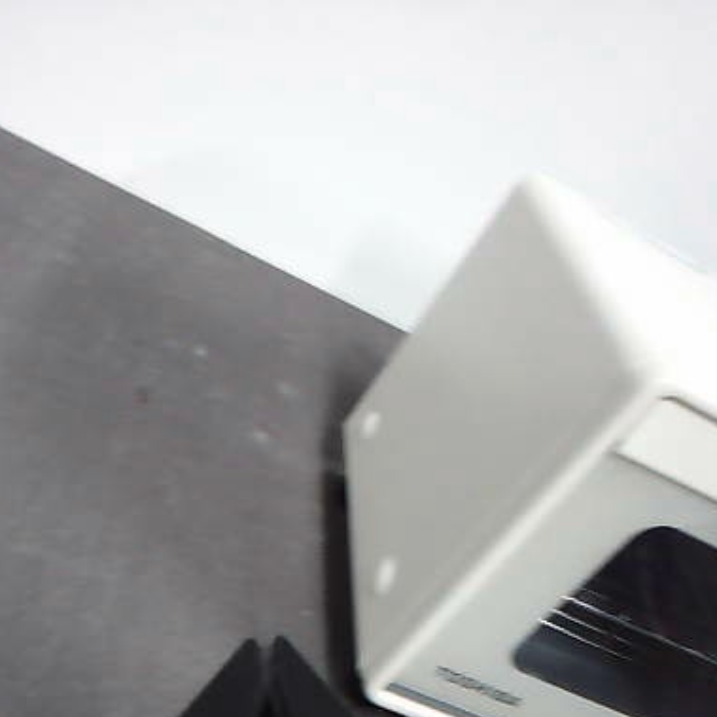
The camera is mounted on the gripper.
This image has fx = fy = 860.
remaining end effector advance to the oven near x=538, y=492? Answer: roughly 171mm
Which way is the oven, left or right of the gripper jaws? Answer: right
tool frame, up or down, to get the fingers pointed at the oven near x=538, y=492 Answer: down
